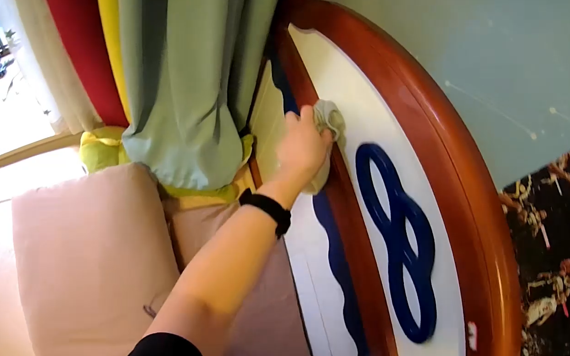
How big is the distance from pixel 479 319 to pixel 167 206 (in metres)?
0.847

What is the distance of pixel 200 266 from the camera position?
281 millimetres

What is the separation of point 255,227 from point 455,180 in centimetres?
22.9

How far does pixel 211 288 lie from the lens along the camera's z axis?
0.885 ft

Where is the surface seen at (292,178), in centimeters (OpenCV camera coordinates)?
(1.0, 0.1, 38.6)

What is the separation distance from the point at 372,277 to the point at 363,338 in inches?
5.09

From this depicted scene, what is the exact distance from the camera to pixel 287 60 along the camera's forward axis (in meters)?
0.603

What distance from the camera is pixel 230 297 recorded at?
286 millimetres

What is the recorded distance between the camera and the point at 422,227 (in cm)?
31.5

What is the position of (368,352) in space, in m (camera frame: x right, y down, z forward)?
(0.152, 0.302, 0.412)

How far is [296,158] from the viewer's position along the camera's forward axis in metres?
0.406

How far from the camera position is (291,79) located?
0.602m

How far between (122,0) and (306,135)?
0.425 m

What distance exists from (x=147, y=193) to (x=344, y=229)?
20.15 inches

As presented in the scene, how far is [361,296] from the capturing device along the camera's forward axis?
43.2 cm

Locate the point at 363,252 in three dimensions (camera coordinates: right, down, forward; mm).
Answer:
(128, 118, 434)

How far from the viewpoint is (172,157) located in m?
0.757
